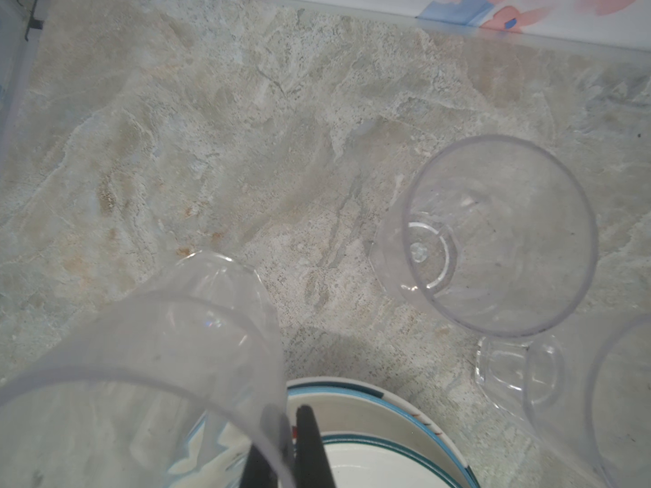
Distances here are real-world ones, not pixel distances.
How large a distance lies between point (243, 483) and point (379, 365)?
166 millimetres

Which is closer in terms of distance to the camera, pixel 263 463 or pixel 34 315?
pixel 263 463

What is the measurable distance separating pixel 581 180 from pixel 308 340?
9.18 inches

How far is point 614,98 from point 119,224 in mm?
388

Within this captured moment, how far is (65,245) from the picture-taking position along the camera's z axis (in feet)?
0.652

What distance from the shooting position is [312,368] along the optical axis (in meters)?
0.210

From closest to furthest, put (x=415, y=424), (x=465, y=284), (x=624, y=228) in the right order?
(x=415, y=424), (x=465, y=284), (x=624, y=228)

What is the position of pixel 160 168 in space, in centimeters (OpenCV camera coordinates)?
(-12.6, -5.3, 21.6)

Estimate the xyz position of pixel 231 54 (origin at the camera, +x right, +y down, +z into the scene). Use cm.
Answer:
(-7.6, -14.1, 23.6)

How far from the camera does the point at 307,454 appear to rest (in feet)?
0.235

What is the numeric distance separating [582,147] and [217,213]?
0.921 feet

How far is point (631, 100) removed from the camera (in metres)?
0.270

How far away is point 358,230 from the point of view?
22.8 centimetres

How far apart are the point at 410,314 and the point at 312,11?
23.7 centimetres

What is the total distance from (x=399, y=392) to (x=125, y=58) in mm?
315

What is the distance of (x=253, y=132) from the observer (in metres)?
0.229

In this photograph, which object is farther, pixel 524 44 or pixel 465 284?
pixel 524 44

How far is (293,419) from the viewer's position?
0.168m

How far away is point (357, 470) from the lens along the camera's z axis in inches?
6.66

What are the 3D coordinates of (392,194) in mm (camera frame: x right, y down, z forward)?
(48, -34, 236)

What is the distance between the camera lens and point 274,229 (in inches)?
8.67

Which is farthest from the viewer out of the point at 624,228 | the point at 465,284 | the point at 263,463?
the point at 624,228

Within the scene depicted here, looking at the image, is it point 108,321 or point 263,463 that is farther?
point 108,321
